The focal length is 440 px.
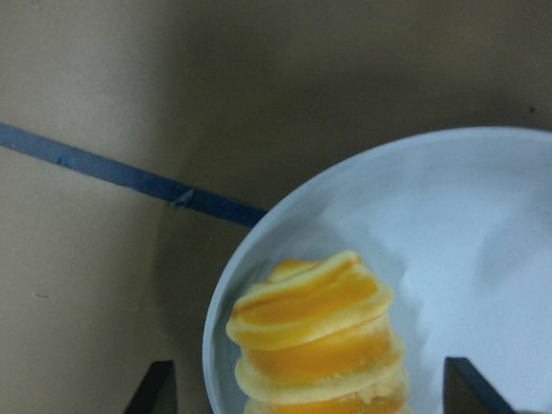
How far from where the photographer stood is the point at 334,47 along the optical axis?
160mm

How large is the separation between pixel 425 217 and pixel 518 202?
3.5 cm

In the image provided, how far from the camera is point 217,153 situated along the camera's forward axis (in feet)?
0.579

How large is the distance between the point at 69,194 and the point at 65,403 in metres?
0.119

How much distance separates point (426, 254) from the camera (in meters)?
0.182

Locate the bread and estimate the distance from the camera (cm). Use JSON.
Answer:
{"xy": [320, 352], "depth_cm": 15.6}

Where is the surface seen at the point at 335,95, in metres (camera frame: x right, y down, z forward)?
(0.022, -0.042, 0.166)

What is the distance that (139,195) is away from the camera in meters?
0.185

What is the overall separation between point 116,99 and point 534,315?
0.196 meters

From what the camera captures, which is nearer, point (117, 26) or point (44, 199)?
point (117, 26)

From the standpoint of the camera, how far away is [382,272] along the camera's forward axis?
18.6 centimetres

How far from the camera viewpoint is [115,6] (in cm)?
16.0

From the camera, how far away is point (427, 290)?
0.188 meters

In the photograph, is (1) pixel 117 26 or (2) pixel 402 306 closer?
(1) pixel 117 26

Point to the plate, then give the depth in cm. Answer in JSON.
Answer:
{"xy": [476, 238], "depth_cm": 17.8}

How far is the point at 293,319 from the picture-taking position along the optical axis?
15.7cm

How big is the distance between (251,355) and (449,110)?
11.8 cm

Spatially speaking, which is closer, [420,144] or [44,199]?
[420,144]

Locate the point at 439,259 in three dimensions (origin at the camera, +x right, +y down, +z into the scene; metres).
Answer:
(0.068, 0.022, 0.182)
